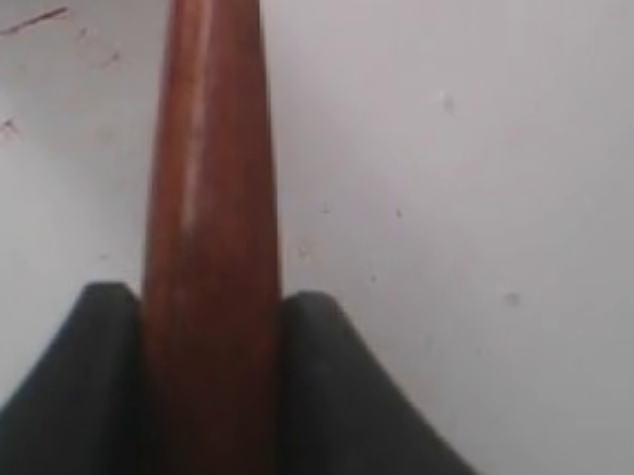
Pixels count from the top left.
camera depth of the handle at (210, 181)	11.1 centimetres.
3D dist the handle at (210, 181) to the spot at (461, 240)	25.1 centimetres.
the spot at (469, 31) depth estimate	36.9 centimetres.
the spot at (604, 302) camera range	38.1 centimetres.
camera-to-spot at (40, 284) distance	28.6 centimetres.
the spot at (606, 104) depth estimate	39.5 centimetres.
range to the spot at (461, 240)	35.5 centimetres.
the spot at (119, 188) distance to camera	30.0 centimetres.
